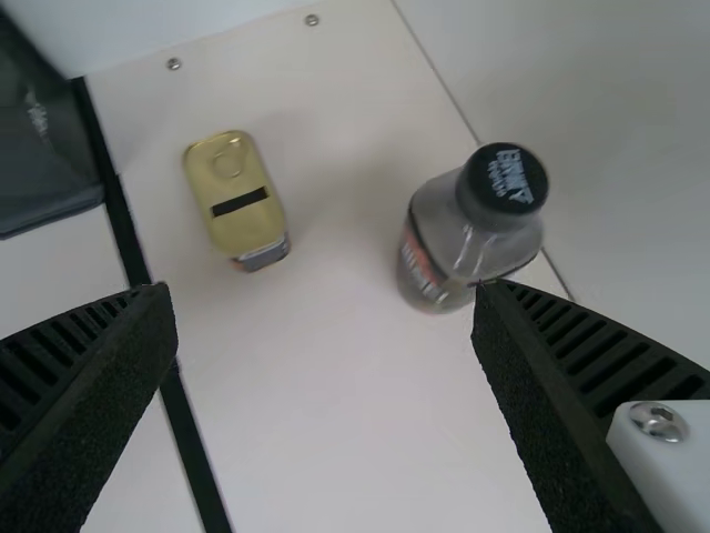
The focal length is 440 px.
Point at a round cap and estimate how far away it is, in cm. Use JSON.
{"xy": [504, 178], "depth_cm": 18.7}
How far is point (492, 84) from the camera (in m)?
0.41
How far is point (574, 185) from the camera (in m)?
0.38
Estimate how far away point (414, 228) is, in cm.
23.9
